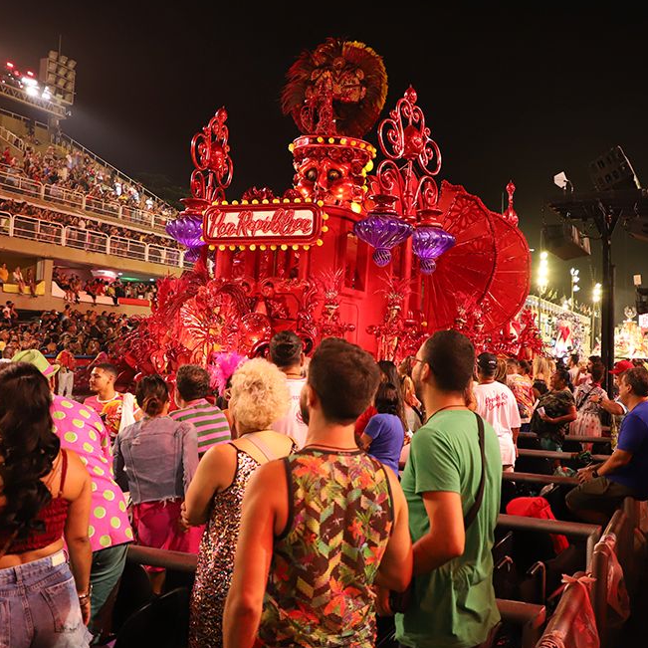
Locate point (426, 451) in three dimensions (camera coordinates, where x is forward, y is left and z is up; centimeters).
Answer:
(264, -37, -46)

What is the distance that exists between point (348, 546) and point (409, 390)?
4.46m

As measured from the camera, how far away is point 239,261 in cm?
1362

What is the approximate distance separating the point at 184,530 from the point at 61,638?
152cm

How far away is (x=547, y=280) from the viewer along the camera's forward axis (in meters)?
52.7

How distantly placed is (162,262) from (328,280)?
29.4m

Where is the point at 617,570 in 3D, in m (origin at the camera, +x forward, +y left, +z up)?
(4.58, -1.83, -1.54)

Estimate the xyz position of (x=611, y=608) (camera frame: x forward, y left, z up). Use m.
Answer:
(4.61, -1.81, -1.79)

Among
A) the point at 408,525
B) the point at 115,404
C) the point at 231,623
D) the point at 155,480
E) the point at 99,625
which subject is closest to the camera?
the point at 231,623

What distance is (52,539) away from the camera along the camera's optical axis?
9.13 ft

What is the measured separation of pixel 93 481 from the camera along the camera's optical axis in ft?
11.9

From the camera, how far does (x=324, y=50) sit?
46.9ft

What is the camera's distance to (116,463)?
4357mm

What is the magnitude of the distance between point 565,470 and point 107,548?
16.9ft

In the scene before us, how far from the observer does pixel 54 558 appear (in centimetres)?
278

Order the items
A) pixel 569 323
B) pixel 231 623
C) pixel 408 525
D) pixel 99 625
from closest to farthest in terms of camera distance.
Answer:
pixel 231 623 < pixel 408 525 < pixel 99 625 < pixel 569 323

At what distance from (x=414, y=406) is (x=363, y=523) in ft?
15.6

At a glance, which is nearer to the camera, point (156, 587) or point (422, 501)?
point (422, 501)

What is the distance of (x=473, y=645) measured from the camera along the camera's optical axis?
8.95ft

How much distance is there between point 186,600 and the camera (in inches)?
131

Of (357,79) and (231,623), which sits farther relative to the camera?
(357,79)

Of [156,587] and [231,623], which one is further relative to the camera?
[156,587]

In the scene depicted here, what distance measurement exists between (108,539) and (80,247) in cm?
3348
